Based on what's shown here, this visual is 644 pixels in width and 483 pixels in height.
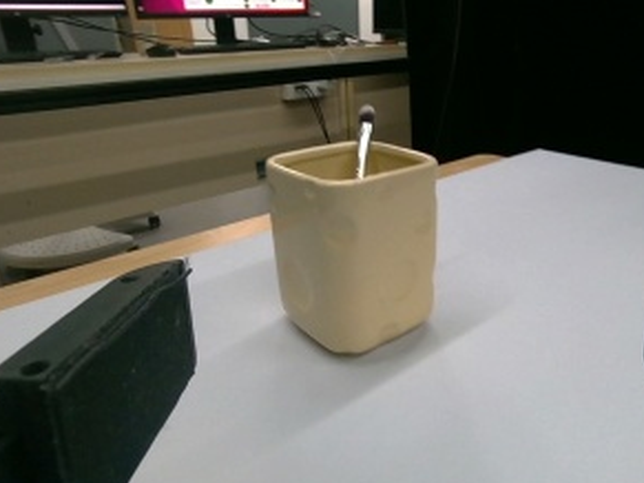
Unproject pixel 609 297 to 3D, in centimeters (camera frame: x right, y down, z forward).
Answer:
(20.4, 4.0, 32.1)

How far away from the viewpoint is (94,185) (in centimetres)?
137.6

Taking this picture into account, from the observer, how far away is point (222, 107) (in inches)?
58.75

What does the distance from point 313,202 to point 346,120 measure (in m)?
1.566

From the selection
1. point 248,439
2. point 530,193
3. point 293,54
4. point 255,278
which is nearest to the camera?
point 248,439

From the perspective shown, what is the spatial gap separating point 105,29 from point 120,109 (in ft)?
1.693

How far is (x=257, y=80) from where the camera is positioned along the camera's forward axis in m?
1.197

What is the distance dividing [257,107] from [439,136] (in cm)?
59.8

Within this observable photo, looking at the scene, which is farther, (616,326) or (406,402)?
(616,326)

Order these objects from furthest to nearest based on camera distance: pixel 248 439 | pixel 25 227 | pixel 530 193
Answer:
pixel 25 227, pixel 530 193, pixel 248 439

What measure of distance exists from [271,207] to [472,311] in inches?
6.00

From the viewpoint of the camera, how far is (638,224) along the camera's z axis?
429mm

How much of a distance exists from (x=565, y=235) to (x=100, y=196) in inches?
50.66

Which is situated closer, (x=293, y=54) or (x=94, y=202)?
(x=94, y=202)

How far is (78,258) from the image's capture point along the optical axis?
1.774m

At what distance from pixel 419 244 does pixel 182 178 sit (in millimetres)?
1337

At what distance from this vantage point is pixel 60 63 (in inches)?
52.10

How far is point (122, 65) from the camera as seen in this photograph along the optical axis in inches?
50.02

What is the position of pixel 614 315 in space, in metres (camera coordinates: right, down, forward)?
(0.194, 0.049, 0.300)

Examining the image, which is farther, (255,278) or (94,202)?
(94,202)

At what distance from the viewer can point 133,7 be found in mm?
1666

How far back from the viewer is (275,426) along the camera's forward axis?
0.241m

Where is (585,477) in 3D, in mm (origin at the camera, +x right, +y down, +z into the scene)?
(113, 101, 194)
